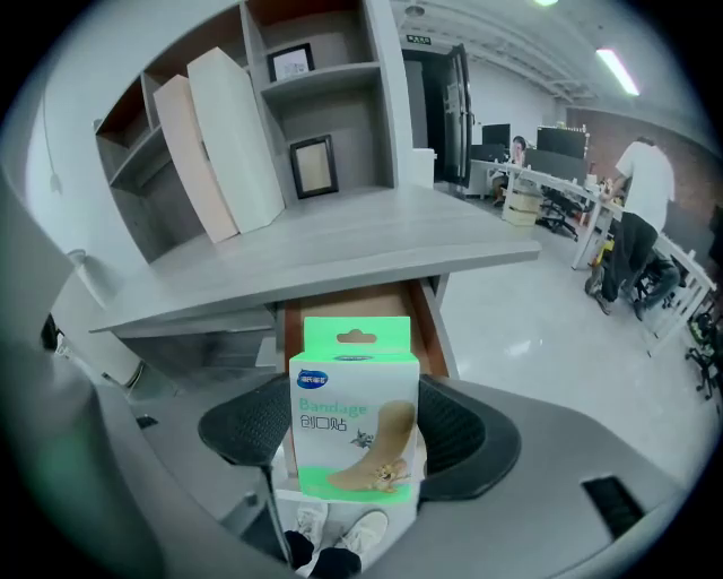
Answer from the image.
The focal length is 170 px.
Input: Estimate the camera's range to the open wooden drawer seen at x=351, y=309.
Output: 26.1 cm
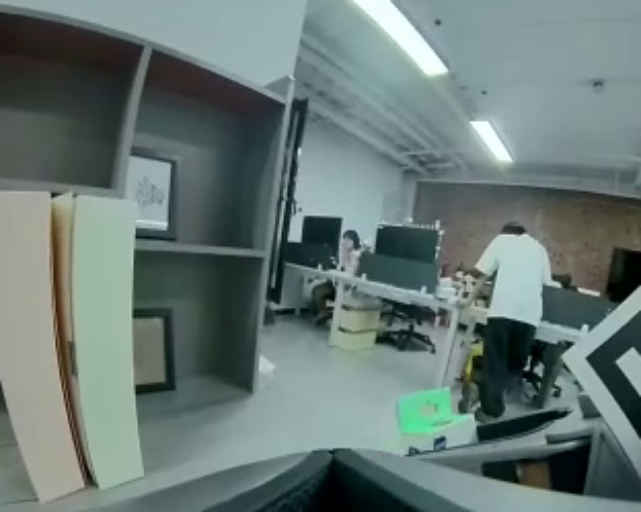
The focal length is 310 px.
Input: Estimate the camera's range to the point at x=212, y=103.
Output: 56.1 cm
